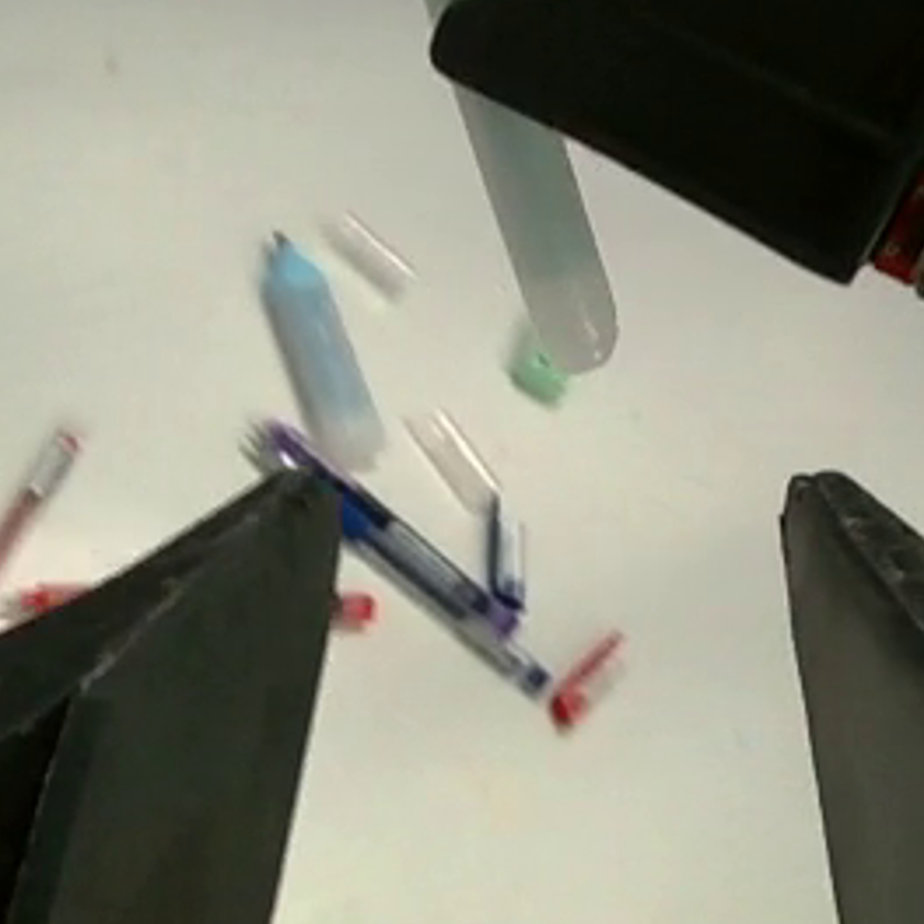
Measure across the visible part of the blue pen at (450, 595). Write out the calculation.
True span ≈ 13.6 cm
Edges: (264, 429), (551, 685)
Span in pixels = sqrt((551 - 264)^2 + (685 - 429)^2) = 385 px
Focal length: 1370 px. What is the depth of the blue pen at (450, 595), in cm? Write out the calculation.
Depth = focal length * true span / span in pixels = 1370 * 13.6 / 385 = 48.4 cm
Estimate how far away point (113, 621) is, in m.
0.099
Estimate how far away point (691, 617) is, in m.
0.555
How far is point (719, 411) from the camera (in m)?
0.646
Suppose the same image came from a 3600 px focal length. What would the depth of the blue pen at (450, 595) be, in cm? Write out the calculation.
Depth = focal length * true span / span in pixels = 3600 * 13.6 / 385 = 127.2 cm
